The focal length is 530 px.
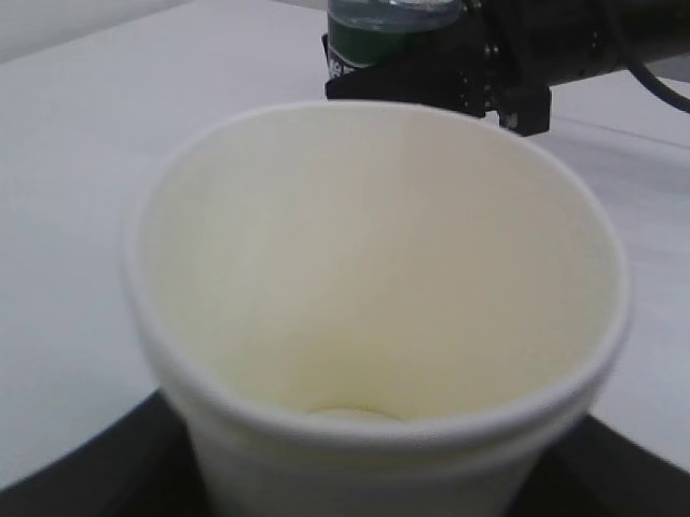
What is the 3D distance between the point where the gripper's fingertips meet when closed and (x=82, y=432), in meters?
0.099

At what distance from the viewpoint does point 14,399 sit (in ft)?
0.571

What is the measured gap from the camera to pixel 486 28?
0.235m

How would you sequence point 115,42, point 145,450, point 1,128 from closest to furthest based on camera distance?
1. point 145,450
2. point 1,128
3. point 115,42

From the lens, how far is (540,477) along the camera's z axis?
7.6 centimetres

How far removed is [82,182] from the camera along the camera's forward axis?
0.924 ft

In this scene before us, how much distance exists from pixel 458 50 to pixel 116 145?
8.08 inches

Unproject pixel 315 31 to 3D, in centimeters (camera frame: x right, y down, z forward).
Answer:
(-3.1, -21.5, 54.8)

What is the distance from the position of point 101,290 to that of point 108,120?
0.168m

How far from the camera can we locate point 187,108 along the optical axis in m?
0.369

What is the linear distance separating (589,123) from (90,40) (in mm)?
420

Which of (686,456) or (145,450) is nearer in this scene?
(145,450)

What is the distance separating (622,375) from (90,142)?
0.302 metres

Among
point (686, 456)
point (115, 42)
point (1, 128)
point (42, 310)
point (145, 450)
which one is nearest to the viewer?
point (145, 450)

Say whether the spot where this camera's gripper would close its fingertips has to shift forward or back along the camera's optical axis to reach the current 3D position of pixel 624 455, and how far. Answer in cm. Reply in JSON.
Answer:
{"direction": "back", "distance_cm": 4.6}

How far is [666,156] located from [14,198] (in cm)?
40.4

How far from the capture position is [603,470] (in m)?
0.070

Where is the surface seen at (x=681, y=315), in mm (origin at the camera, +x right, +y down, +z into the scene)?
(150, 33, 238)

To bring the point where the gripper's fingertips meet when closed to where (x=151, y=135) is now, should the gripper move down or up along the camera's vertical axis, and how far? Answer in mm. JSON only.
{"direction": "up", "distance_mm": 98}

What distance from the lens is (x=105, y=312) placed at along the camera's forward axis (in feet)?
0.684

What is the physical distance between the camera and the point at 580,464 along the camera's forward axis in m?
0.071

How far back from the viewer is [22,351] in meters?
0.190

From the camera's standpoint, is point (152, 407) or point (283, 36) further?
point (283, 36)

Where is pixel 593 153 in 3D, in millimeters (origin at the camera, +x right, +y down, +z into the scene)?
(170, -60, 366)

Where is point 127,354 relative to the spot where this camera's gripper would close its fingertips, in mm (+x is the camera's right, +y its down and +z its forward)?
(-81, 10, 72)

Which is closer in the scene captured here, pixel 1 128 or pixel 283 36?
pixel 1 128
